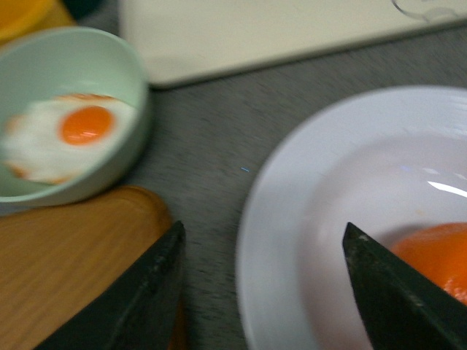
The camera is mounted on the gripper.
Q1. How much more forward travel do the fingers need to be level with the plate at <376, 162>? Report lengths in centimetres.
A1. About 8.9 centimetres.

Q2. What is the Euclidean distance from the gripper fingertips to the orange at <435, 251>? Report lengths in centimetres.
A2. About 8.7 centimetres.

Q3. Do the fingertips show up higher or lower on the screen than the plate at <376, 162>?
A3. Lower.

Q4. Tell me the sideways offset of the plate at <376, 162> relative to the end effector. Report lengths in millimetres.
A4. Right 83 millimetres.

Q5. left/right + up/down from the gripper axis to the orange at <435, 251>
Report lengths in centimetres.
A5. Right 8.1 centimetres, down 2.6 centimetres.

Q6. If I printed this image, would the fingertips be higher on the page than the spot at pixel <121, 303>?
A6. Yes.

